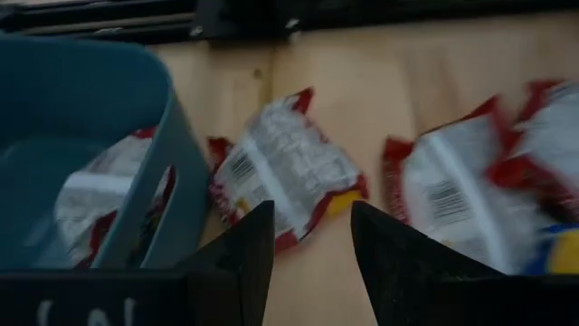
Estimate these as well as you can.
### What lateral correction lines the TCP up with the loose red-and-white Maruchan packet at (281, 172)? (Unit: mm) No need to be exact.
18 to the left

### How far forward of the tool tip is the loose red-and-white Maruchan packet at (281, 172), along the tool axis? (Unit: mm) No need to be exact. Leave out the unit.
94

